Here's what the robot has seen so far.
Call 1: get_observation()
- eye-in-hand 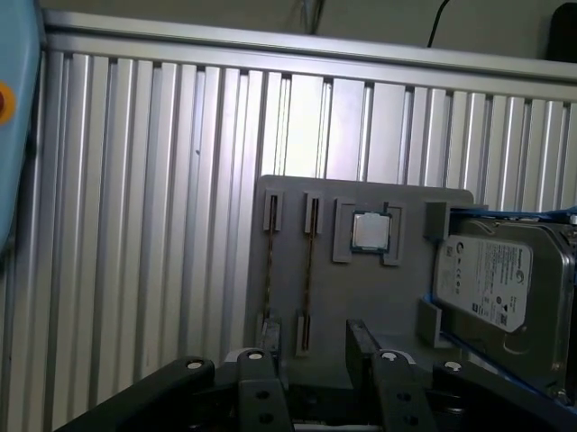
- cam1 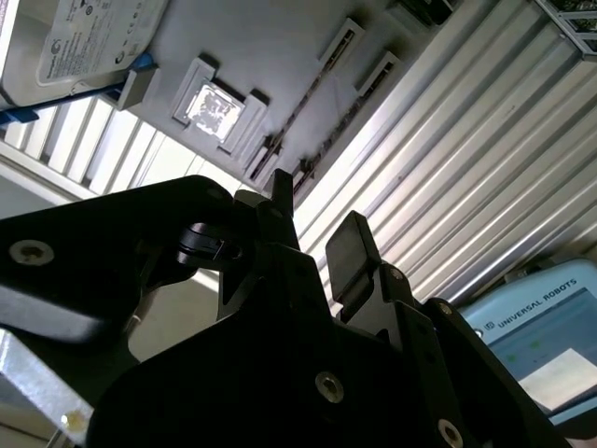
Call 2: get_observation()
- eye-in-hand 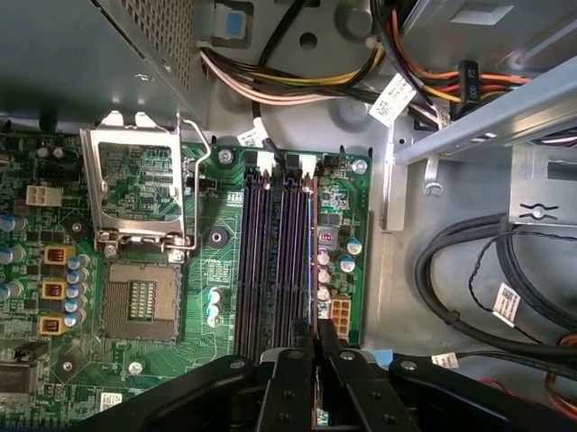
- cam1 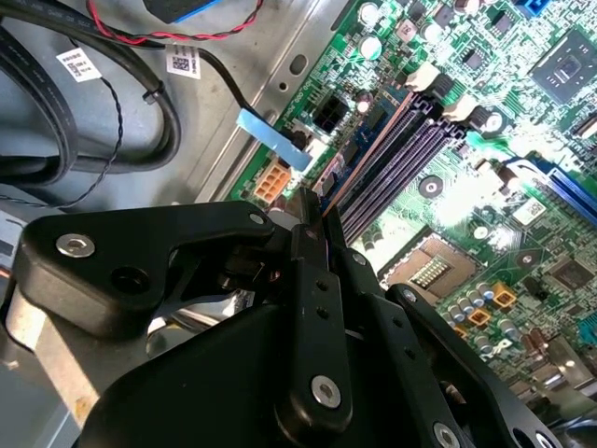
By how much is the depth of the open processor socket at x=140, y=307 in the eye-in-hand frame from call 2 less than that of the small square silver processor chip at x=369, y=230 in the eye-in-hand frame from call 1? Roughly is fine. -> 13cm
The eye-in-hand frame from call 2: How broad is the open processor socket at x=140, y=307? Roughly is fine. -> 4cm
